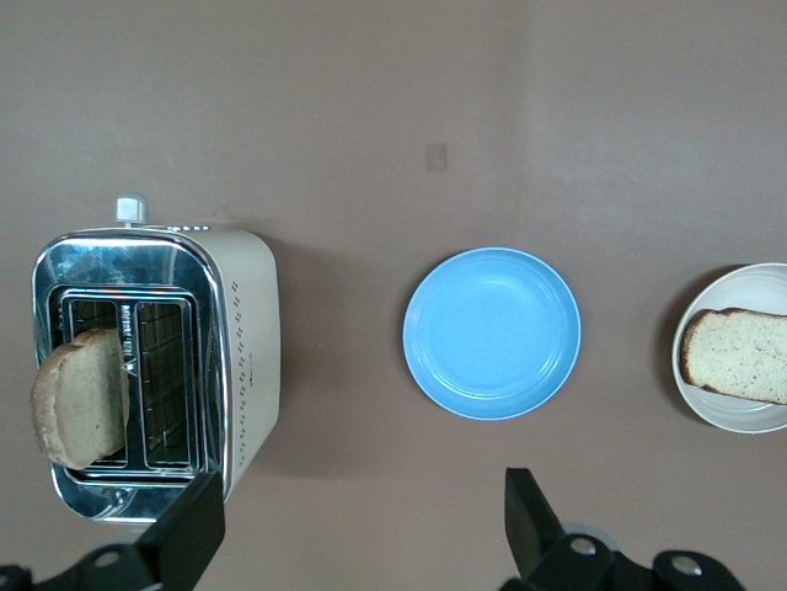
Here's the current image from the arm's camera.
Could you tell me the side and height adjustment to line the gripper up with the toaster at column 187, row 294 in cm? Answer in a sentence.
You'd go 15.2 cm to the left and 4.9 cm up.

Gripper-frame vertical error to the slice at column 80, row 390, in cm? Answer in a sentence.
The up/down offset of the slice at column 80, row 390 from the tool axis, in the tool frame, is 2.4 cm down.

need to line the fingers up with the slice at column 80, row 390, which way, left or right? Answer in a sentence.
It's left for the slice at column 80, row 390.

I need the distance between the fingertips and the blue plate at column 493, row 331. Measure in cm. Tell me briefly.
40.1 cm, roughly.

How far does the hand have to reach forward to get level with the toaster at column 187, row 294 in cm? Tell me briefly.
Around 20.6 cm forward.

